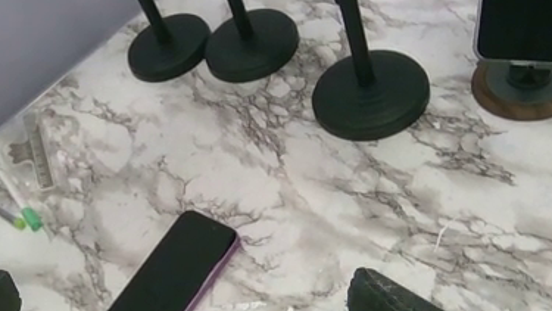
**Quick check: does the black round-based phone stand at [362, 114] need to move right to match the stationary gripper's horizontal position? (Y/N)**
N

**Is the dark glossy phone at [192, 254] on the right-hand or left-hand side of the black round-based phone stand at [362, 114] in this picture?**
left

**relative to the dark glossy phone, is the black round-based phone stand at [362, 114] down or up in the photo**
up

